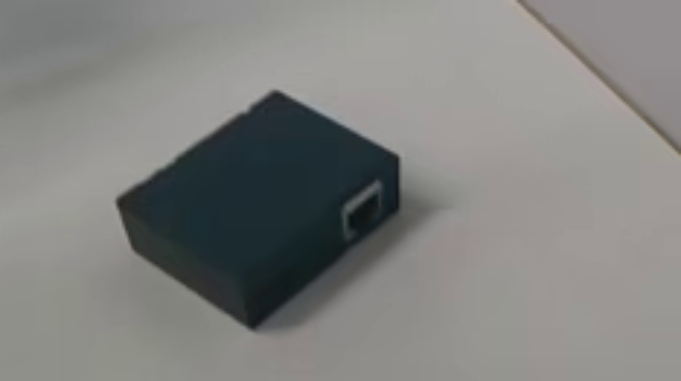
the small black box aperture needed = 0.057 m
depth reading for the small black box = 0.272 m
